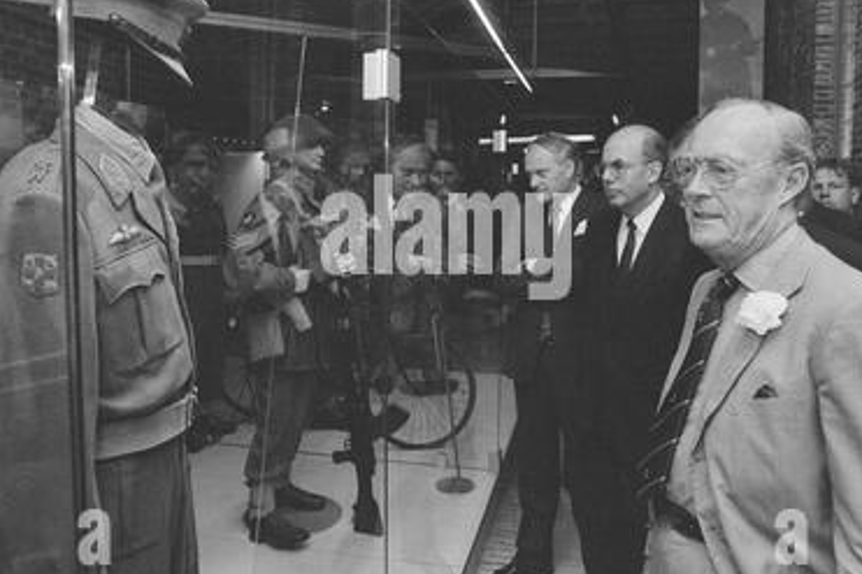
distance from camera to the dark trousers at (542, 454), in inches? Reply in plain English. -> From where the picture was taken, the dark trousers at (542, 454) is about 133.3 inches away.
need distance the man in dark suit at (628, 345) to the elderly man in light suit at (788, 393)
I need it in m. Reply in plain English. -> Going straight from the man in dark suit at (628, 345) to the elderly man in light suit at (788, 393) covers 1.371 meters.
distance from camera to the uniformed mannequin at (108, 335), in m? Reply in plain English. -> In camera coordinates, the uniformed mannequin at (108, 335) has a depth of 1.740 meters.
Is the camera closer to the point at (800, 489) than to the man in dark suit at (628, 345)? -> yep
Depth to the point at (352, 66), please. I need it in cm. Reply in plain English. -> The camera is separated from the point at (352, 66) by 267.4 centimeters.
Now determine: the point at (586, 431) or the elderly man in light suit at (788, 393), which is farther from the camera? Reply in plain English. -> Of the point at (586, 431) and the elderly man in light suit at (788, 393), the one farther from the camera is the point at (586, 431).
